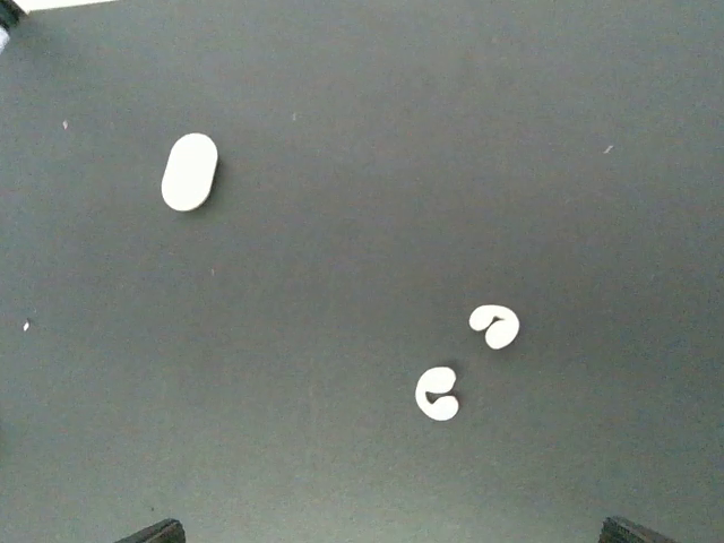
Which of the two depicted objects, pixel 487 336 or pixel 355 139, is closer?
pixel 487 336

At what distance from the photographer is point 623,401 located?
253 mm

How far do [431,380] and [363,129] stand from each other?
0.210 meters

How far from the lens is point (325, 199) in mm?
369

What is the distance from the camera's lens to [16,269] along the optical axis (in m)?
0.438

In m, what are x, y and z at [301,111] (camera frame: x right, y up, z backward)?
(-0.051, 0.136, -0.417)

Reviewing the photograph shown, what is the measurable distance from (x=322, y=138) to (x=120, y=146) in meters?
0.210

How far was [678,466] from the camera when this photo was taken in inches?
9.20

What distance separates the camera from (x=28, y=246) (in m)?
0.446

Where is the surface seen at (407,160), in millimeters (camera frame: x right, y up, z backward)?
(34, 82, -362)

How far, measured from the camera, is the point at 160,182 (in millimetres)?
431

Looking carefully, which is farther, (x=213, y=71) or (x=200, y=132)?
(x=213, y=71)

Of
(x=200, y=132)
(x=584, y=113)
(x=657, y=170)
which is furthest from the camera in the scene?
(x=200, y=132)

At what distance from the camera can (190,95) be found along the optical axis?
1.547 ft

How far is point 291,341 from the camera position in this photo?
0.327 metres

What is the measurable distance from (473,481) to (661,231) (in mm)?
183

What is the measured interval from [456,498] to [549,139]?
23.9 cm

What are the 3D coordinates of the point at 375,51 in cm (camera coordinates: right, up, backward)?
(1.2, 19.1, -42.4)

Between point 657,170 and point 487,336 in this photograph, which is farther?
point 657,170

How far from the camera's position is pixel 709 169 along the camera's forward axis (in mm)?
292

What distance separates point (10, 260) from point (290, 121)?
28.1cm

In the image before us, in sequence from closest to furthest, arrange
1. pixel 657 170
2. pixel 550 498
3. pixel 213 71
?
pixel 550 498 < pixel 657 170 < pixel 213 71

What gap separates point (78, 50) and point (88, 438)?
0.455 metres
